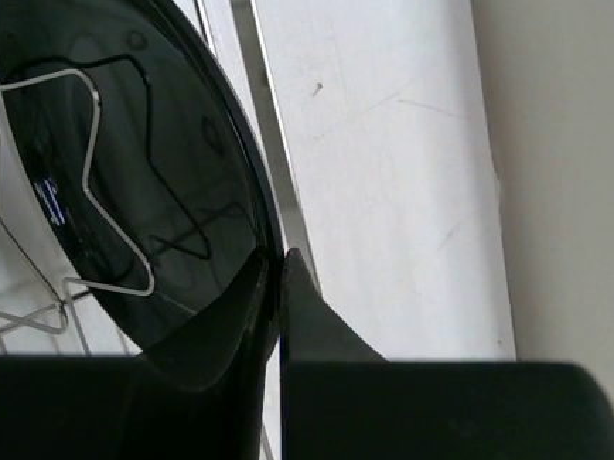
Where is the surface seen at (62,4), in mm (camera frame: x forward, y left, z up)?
(157, 72, 66)

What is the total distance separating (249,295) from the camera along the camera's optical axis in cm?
10.6

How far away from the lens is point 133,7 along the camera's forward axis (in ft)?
0.466

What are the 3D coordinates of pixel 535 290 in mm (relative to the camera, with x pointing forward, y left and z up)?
(512, -209, -55)

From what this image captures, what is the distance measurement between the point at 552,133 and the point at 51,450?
18.19 inches

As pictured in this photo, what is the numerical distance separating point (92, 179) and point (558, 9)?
0.354m

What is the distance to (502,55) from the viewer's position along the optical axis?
438 millimetres

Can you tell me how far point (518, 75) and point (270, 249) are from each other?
1.214 feet

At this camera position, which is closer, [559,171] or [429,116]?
[429,116]

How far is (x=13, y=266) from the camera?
248 mm

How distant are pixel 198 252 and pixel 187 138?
39 millimetres

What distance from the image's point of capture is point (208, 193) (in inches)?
6.41

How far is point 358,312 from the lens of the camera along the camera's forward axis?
0.390 metres

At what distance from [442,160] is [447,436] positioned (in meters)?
0.411

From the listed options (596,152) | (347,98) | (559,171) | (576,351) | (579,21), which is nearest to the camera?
(347,98)

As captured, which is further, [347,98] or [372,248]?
[372,248]

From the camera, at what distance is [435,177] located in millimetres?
423

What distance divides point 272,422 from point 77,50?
0.153 meters

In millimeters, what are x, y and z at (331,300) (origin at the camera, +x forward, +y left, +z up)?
(373, -16, -47)

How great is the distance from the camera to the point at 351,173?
368 millimetres

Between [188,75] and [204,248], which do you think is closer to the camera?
[188,75]

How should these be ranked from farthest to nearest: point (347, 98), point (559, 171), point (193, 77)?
point (559, 171) > point (347, 98) > point (193, 77)

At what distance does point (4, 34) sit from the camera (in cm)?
17.5
